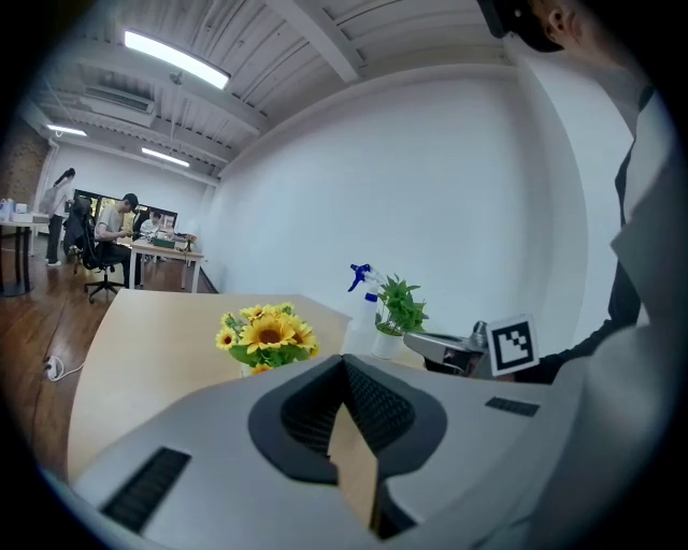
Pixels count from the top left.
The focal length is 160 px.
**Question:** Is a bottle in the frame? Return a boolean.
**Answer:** true

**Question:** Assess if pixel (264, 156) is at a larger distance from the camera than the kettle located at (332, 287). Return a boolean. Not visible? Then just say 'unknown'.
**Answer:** unknown

